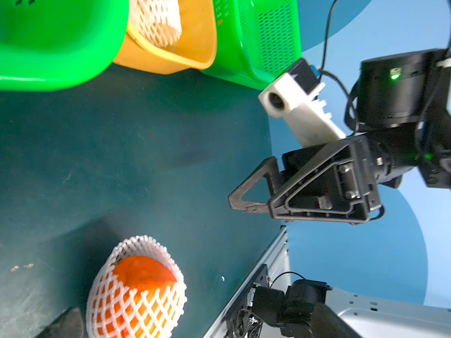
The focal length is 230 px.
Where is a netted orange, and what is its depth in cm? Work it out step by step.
Position in the image: (136, 305)
Opposite edges: (94, 279), (172, 330)
Size in pixels = sqrt((172 - 94)^2 + (330 - 279)^2) = 93 px
Physical size ≈ 7.4 cm
Depth = focal length * physical size / size in pixels = 230 * 7.4 / 93 = 18.3 cm
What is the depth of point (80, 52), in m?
0.112
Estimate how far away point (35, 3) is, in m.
0.139
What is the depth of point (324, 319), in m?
0.083
